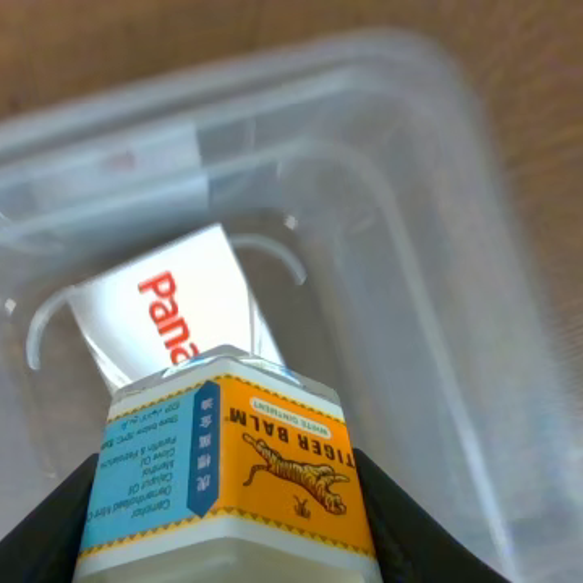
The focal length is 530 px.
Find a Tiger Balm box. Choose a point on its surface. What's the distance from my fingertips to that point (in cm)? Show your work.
Where the fingertips would meet: at (226, 478), depth ≈ 9.5 cm
Tiger Balm box: at (227, 496), depth ≈ 6.3 cm
Ahead = object depth - fingertip depth = 6.3 - 9.5 = -3.2 cm
Right of the fingertips ≈ 0.0 cm
Down from the fingertips ≈ -0.9 cm
Total distance = √(ahead² + right² + down²) = √((-3.2)² + 0.0² + (-0.9)²) = 3.3 cm
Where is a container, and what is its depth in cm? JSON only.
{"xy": [311, 144], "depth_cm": 19.5}
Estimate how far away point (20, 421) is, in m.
0.18
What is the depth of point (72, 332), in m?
0.18
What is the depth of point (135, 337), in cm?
15.7
